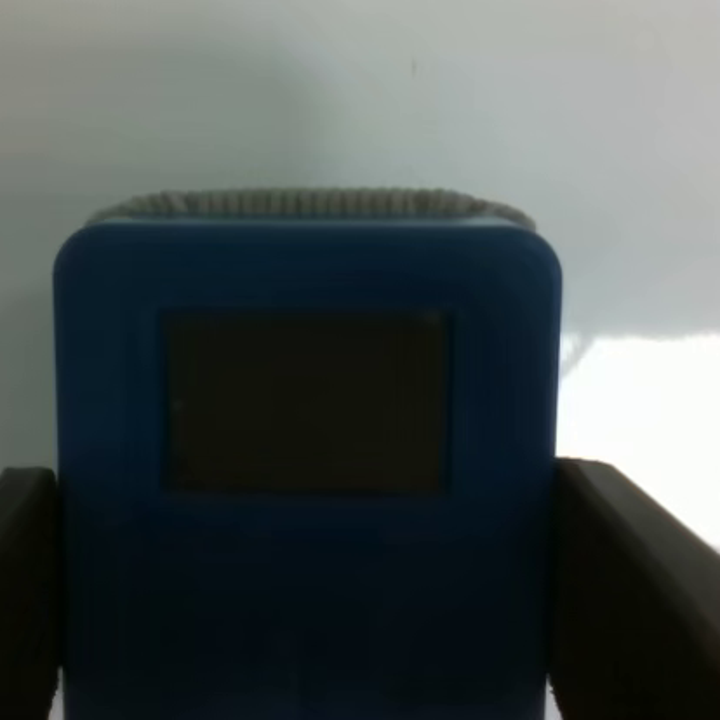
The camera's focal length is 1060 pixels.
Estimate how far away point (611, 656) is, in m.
0.102
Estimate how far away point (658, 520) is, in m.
0.103
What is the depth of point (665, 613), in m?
0.090
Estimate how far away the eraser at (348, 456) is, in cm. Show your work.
Actual size ~ 5.6 cm
Opposite edges: (60, 456), (553, 456)
Size in pixels = 553 - 60 = 493 px
Distance = focal length * actual size / size in pixels = 1060 * 5.6 / 493 = 12.0 cm
